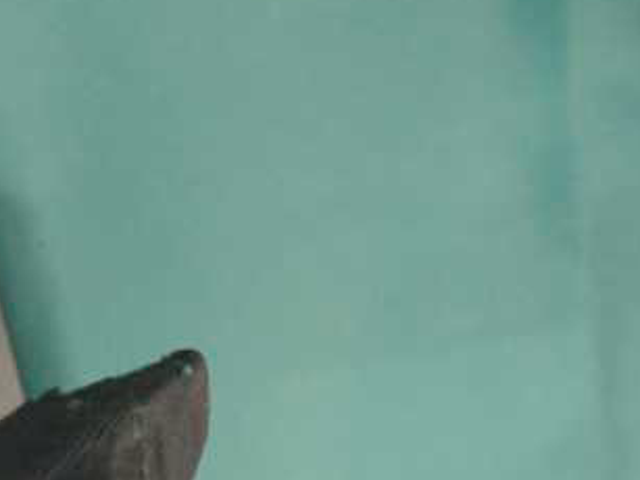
1. Does the gap between the lens and the point at (x=109, y=447) exceed 30 cm? Write 1 for yes and 0 for no.
0
2. 31 cm — is the point at (x=472, y=203) closer than that to the camera? Write 1 for yes and 0 for no.
0
3. how far the point at (x=586, y=243) from the point at (x=121, y=387)
In cm, please. Digits only.
31.2
4. What is the depth value of the point at (x=11, y=72)? In cm, please. Digits only.
40.3
